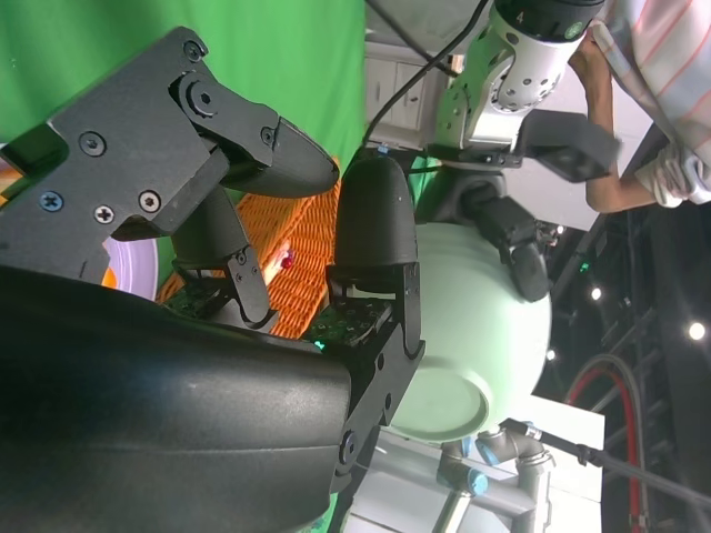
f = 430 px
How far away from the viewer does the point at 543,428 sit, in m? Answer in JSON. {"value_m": 2.005}
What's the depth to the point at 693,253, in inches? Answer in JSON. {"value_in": 158.8}
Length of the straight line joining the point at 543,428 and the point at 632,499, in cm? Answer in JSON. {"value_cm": 288.0}
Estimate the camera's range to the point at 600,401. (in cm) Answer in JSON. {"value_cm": 563.8}
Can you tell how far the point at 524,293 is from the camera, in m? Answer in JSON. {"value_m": 0.316}
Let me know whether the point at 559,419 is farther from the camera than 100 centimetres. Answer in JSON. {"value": true}
